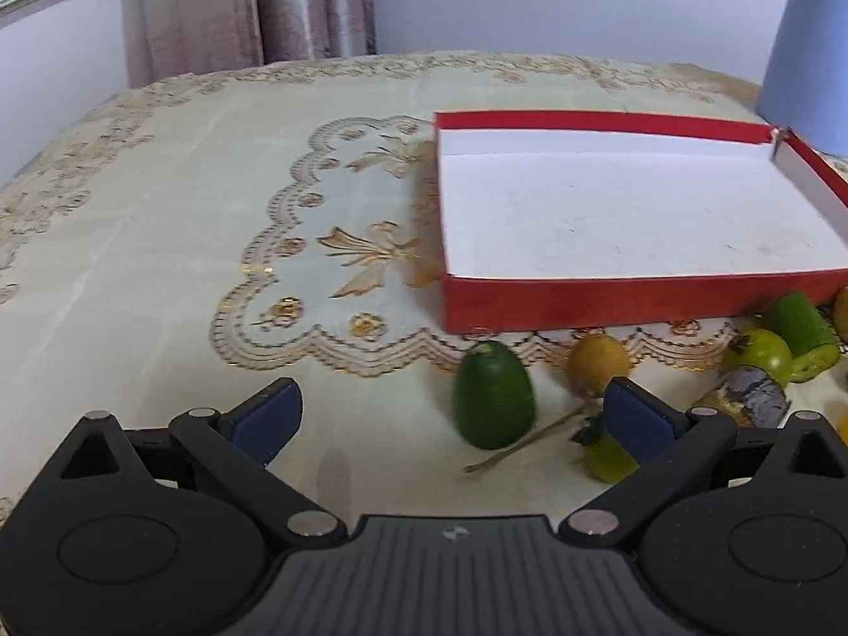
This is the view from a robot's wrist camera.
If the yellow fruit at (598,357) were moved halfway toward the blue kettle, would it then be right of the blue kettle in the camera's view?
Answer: no
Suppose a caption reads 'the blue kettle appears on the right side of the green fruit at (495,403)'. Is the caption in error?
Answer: no
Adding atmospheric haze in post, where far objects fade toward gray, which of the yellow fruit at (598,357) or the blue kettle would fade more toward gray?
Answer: the blue kettle
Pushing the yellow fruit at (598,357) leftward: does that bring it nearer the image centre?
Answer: yes
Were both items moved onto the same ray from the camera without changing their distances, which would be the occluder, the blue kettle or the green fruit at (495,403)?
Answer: the green fruit
